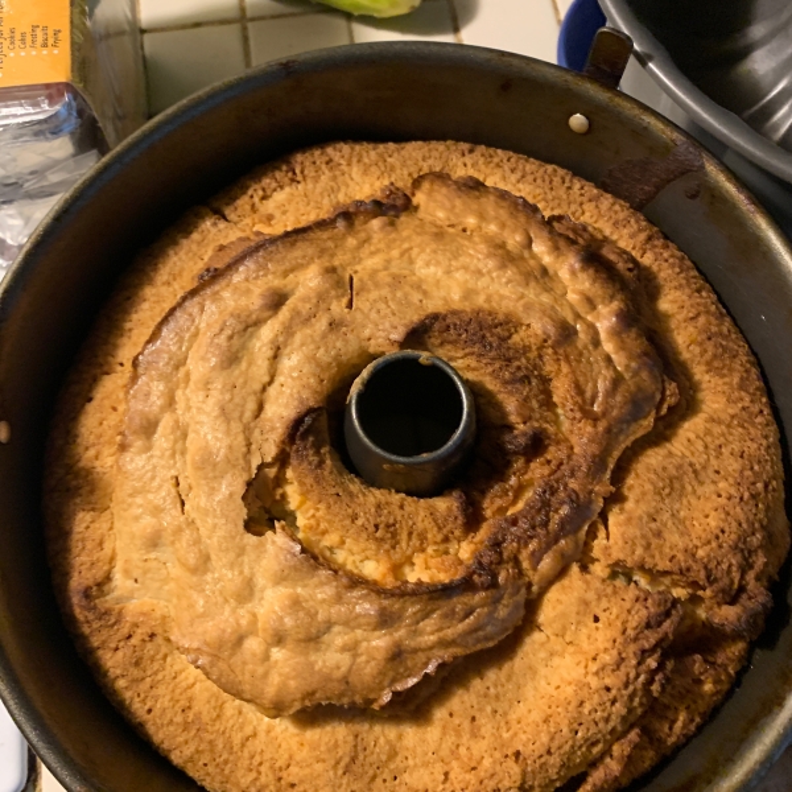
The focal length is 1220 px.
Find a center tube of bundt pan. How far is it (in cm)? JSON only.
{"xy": [409, 423], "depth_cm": 43.1}
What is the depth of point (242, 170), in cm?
48.1
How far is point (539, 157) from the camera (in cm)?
48.9
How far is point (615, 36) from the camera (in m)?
0.444
